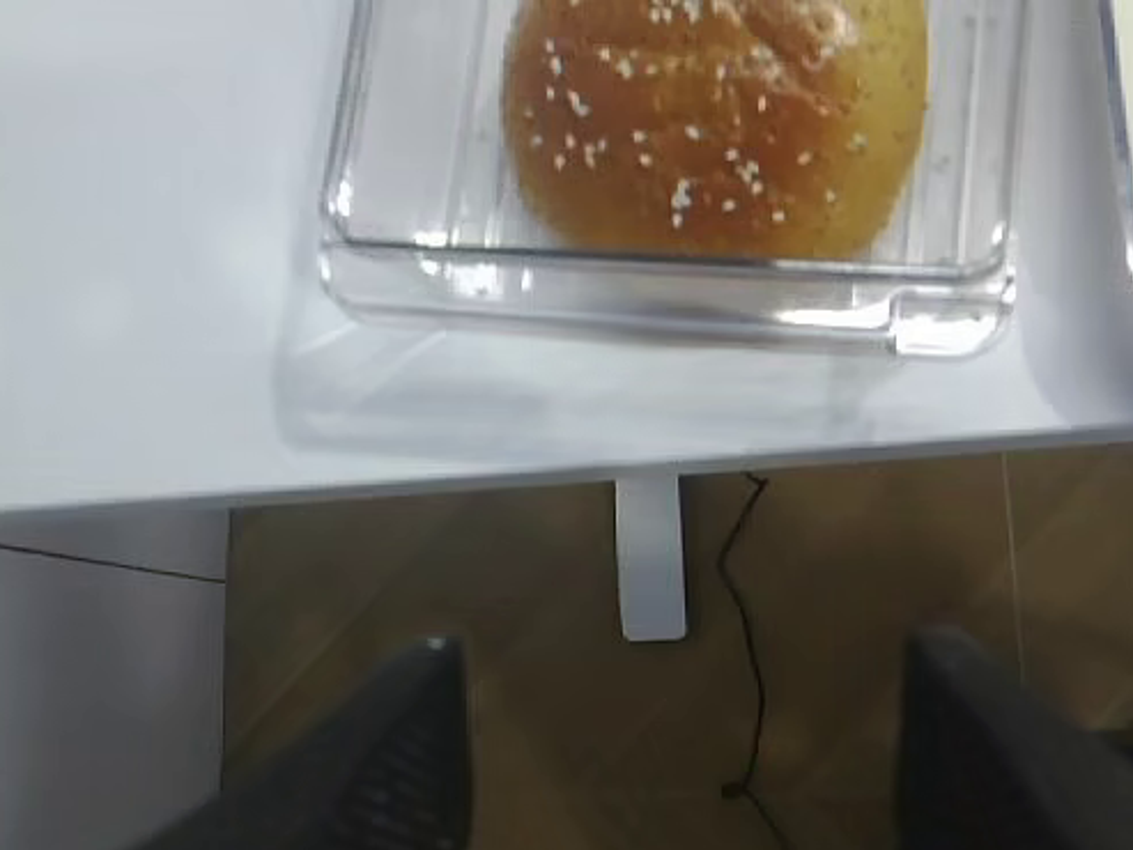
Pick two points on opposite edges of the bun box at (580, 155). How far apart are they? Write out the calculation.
Physical size ≈ 16.6 cm
Edges: (332, 141), (1011, 181)
Apparent size = sqrt((1011 - 332)^2 + (181 - 141)^2) = 680 px
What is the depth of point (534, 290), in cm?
25.3
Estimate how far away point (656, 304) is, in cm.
23.8
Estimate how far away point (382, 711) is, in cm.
9.9
